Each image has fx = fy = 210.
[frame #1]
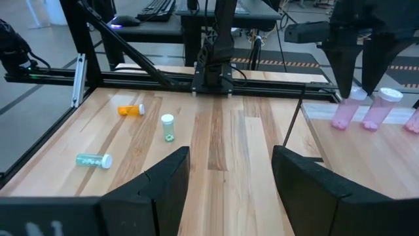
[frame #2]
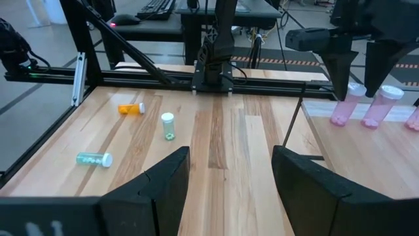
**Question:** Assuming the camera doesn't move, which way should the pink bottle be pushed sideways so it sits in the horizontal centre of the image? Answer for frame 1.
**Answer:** Left

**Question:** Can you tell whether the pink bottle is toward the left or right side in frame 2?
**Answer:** Right

